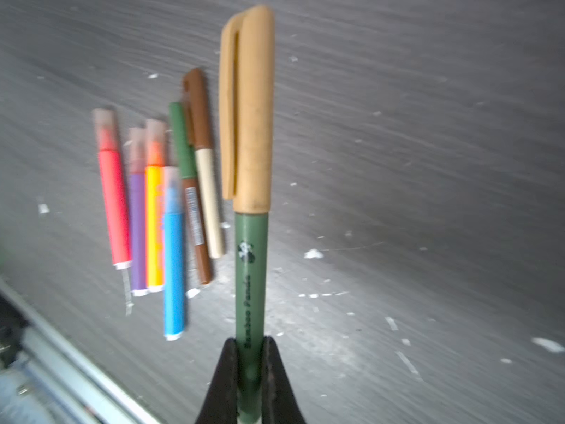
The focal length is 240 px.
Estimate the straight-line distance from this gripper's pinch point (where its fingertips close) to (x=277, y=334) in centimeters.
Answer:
9.6

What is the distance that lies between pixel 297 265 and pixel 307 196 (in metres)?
0.048

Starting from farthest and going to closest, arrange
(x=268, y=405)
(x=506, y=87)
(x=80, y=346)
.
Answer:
1. (x=80, y=346)
2. (x=506, y=87)
3. (x=268, y=405)

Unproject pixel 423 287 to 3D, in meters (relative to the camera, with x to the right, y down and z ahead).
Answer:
(0.088, 0.045, 0.165)

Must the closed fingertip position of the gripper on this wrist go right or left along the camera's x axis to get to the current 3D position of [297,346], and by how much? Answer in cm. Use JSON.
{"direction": "right", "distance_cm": 2.4}

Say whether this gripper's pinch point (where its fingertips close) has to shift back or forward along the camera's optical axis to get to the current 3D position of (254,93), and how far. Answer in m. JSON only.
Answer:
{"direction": "back", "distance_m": 0.024}

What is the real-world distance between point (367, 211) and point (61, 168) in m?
0.288

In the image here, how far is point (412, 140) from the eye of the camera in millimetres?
164

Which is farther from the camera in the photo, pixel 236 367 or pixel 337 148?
pixel 337 148

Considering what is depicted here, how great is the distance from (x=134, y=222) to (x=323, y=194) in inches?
6.06

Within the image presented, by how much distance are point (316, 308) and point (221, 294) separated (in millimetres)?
74

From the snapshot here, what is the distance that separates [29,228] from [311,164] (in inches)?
11.96

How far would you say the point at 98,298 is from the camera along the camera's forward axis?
0.689 feet

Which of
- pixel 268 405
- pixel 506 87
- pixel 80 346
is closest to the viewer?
pixel 268 405

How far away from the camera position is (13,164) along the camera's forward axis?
22.6 cm

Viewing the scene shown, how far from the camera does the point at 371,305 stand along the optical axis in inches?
6.71

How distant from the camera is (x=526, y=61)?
0.507 feet

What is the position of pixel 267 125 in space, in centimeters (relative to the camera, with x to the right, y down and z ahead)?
(-0.5, -2.4, 7.2)

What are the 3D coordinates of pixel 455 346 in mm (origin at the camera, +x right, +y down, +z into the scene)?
(106, 78, 163)

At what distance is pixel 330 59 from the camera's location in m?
0.170

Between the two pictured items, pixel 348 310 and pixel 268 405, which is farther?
pixel 348 310

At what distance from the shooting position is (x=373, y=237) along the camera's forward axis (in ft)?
0.555

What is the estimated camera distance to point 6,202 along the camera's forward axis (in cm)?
22.9

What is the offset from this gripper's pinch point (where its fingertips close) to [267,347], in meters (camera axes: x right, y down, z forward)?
(0.009, -0.007, -0.010)

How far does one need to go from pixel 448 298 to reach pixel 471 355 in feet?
0.113

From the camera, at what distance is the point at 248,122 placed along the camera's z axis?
70mm
